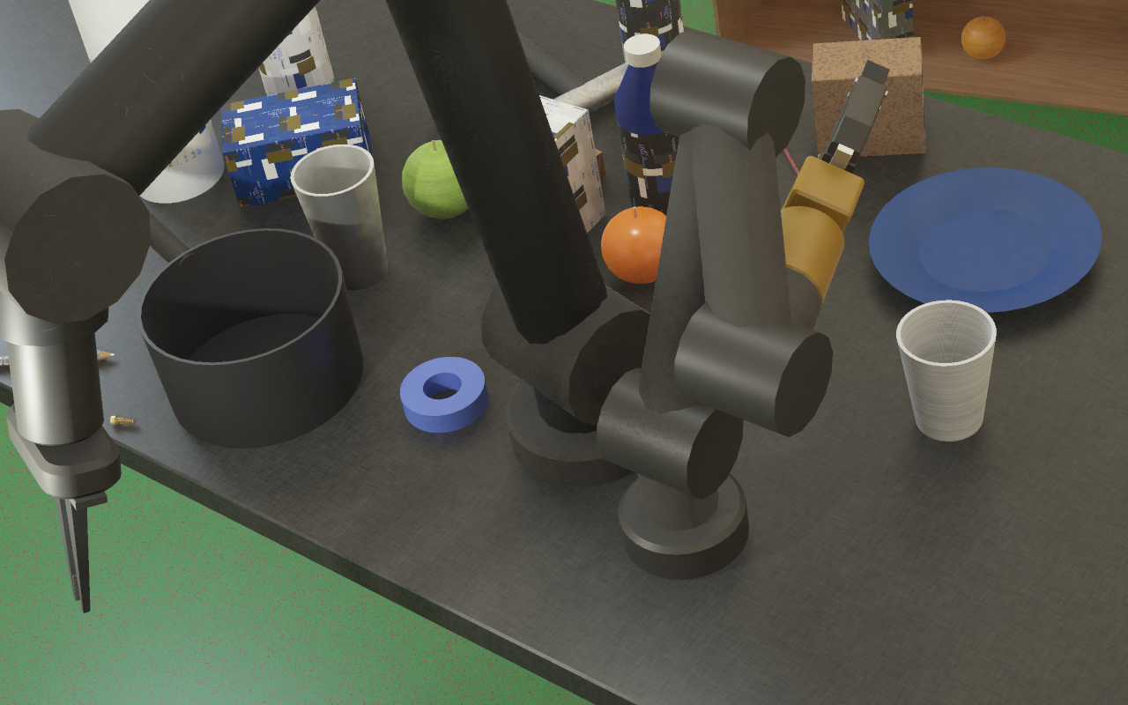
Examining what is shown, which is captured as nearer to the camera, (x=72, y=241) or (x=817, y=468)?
(x=72, y=241)

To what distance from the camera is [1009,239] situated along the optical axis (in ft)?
5.853

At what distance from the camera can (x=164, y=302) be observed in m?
1.781

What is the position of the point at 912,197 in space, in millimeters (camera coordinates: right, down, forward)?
(299, -133, 1826)

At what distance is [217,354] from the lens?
1.824m

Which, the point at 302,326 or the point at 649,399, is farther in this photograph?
the point at 302,326

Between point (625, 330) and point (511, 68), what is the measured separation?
0.257 metres

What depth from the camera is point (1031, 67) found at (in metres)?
3.403

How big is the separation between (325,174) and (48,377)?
1.913ft

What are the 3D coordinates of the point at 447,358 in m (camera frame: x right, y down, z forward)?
(-0.096, 0.005, 1.754)

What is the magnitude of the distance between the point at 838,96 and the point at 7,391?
76.7 cm

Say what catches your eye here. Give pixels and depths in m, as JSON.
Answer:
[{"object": "cup", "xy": [947, 386], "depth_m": 1.576}, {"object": "plate", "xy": [985, 239], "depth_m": 1.788}]

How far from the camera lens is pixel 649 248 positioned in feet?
5.825

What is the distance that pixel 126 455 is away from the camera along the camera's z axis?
1.769 meters

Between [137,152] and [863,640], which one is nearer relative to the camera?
[137,152]

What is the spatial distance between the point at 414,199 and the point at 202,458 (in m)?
0.319

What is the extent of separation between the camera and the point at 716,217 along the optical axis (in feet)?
4.606

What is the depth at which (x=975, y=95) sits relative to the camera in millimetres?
3376
